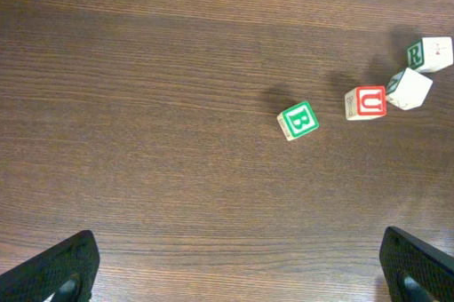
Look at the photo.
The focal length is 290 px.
In 3D, how far are the fingertips from the pale block at (410,85)?

28.4 centimeters.

